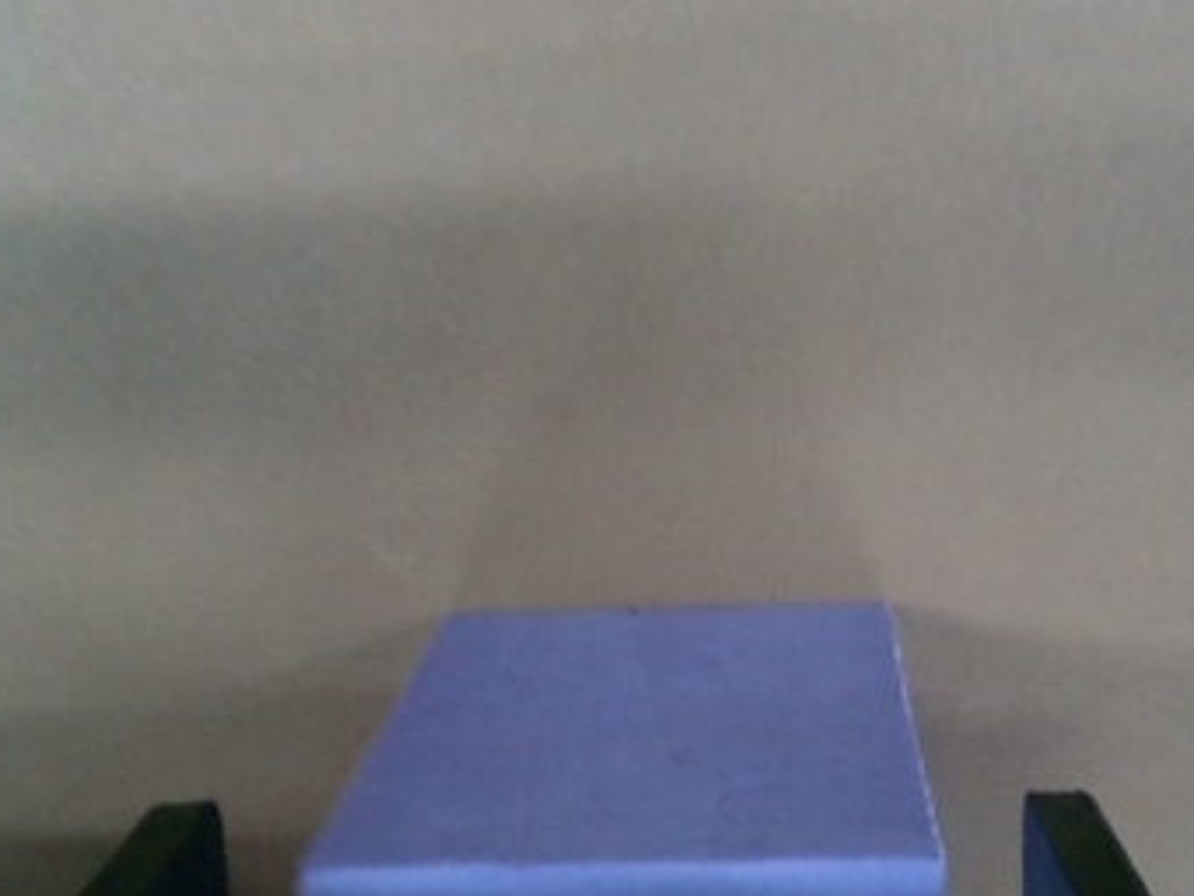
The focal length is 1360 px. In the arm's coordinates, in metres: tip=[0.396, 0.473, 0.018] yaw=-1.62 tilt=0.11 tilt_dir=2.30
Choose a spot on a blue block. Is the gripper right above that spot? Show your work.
Blue block: pixel (625, 880)
Spot straight below the gripper: (626, 820)
Offset right in the picture: about 0.006 m
Offset up in the picture: about 0.020 m (measured in the arm's xy plane; from this camera angle, the point appears below the landing spot)
Picture right, in the arm's axes = (cos(yaw), sin(yaw)) = (cos(-1.62), sin(-1.62)) = (-0.049, -0.999)
Picture up, in the arm's axes = (-sin(yaw), cos(yaw)) = (0.999, -0.049)
Move = offset right * picture right + offset up * picture up = 0.006 * (-0.049, -0.999) + 0.020 * (0.999, -0.049) = (0.020, -0.007) m
New position = tip + move = (0.396, 0.473) + (0.020, -0.007) = (0.416, 0.466) m
Length of the move = sqrt(0.020^2 + (-0.007)^2) = 0.021 m
Lined up (within 0.02 m)? 0.021 >= 0.02, so no
